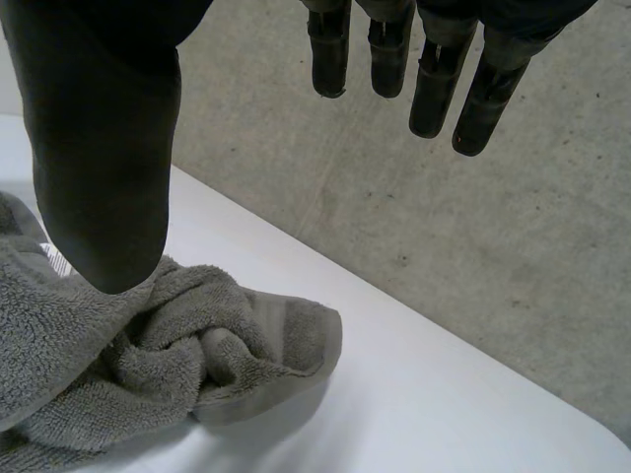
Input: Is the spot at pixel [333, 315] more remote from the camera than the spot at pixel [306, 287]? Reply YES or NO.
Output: NO
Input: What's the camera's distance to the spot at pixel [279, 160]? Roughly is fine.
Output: 79 centimetres
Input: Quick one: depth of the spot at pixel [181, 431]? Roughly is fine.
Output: 30 centimetres
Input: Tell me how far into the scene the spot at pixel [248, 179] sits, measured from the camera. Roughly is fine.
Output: 82 centimetres
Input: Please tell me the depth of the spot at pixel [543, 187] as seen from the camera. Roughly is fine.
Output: 62 centimetres
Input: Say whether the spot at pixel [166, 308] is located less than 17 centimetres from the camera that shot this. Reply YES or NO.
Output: NO
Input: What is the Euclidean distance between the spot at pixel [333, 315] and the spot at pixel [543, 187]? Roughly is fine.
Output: 43 centimetres
